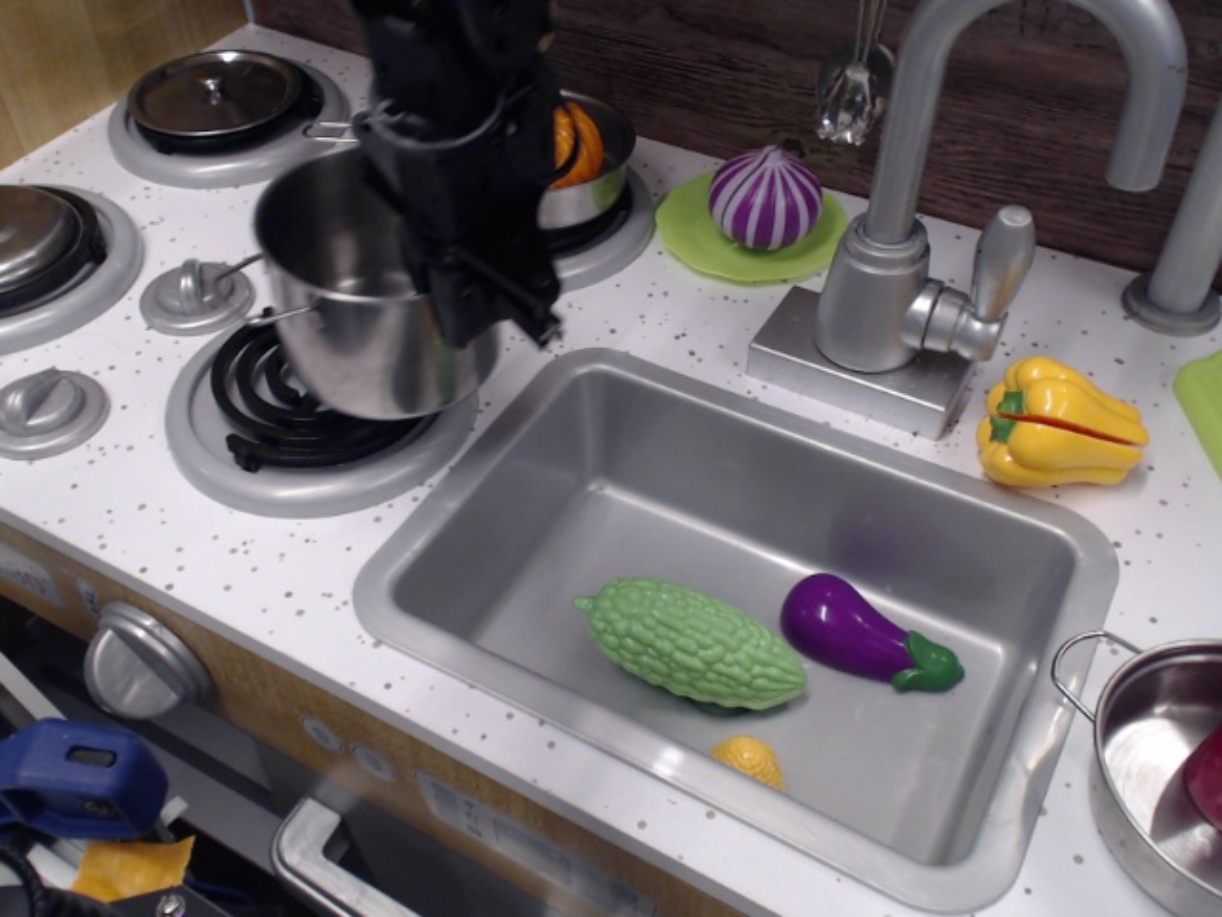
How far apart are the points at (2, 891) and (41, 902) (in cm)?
1.0
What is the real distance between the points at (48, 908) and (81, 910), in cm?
0.7
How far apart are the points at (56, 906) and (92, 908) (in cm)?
0.8
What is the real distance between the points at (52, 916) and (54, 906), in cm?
0.2
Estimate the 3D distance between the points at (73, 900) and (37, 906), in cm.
0.8
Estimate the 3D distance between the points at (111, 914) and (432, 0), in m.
0.22
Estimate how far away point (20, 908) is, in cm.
26.2
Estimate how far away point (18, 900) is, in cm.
26.4
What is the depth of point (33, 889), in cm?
26.5
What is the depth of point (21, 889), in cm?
26.5
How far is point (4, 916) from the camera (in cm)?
26.1
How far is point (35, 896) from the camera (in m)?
0.26
